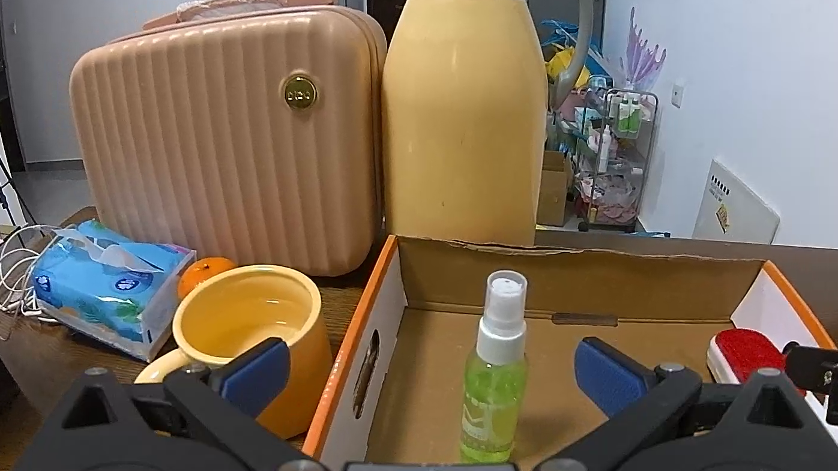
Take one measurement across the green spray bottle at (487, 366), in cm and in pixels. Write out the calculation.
Physical span ≈ 3.0 cm
Opposite edges: (466, 364), (527, 370)
Span in the image = √((527 − 466)² + (370 − 364)²) = 61 px
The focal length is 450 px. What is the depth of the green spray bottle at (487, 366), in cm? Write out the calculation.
Distance from the camera = focal length × physical span / span in the image = 450 × 3.0 / 61 = 22.1 cm
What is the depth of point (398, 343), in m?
0.334
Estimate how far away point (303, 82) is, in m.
0.304
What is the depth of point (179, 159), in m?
0.337
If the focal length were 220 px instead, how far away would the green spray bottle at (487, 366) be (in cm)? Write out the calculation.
Distance from the camera = focal length × physical span / span in the image = 220 × 3.0 / 61 = 10.8 cm
